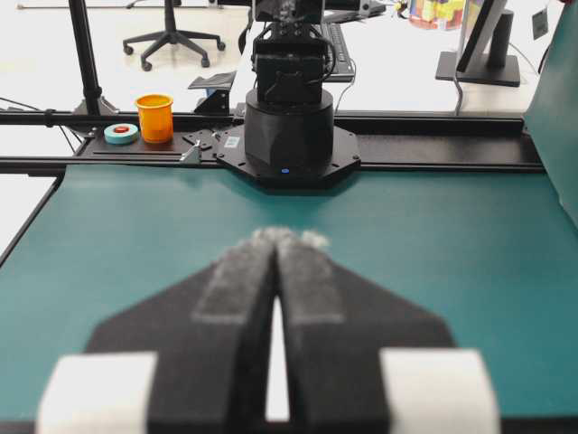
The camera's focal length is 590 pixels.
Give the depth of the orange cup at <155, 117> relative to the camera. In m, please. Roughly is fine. 0.88
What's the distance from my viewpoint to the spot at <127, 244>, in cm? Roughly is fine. 65
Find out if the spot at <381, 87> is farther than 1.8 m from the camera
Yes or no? No.
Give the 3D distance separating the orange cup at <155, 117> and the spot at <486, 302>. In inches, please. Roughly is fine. 21
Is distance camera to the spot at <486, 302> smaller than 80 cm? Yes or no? Yes.
